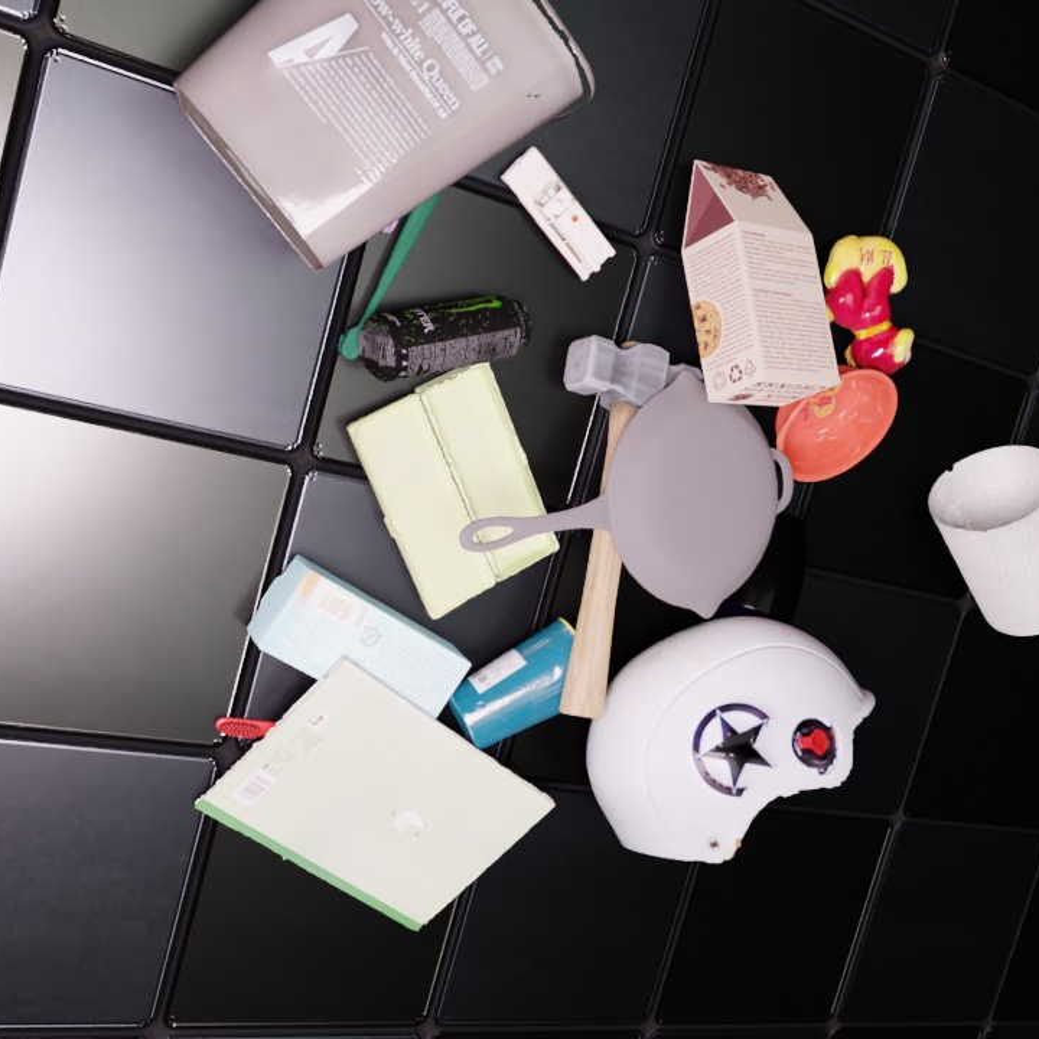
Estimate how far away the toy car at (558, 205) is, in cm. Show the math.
Edges: (515, 159), (601, 268)
Physical span ≈ 11.5 cm
Apparent span = √((601 - 515)² + (268 - 159)²) = 139 px
Focal length ≈ 1320 px
Depth = focal length × physical span / apparent span = 1320 × 11.5 / 139 = 109.2 cm
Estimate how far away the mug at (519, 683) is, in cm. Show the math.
Edges: (452, 713), (574, 635)
Physical span ≈ 12.7 cm
Apparent span = √((574 - 452)² + (713 - 635)²) = 145 px
Depth = focal length × physical span / apparent span = 1320 × 12.7 / 145 = 115.6 cm
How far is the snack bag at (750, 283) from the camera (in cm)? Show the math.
Edges: (732, 167), (776, 406)
Physical span ≈ 21.2 cm
Apparent span = √((776 - 732)² + (406 - 167)²) = 243 px
Depth = focal length × physical span / apparent span = 1320 × 21.2 / 243 = 115.2 cm
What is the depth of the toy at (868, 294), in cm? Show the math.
Edges: (862, 235), (877, 371)
Physical span ≈ 12.9 cm
Apparent span = √((877 - 862)² + (371 - 235)²) = 137 px
Depth = focal length × physical span / apparent span = 1320 × 12.9 / 137 = 124.3 cm
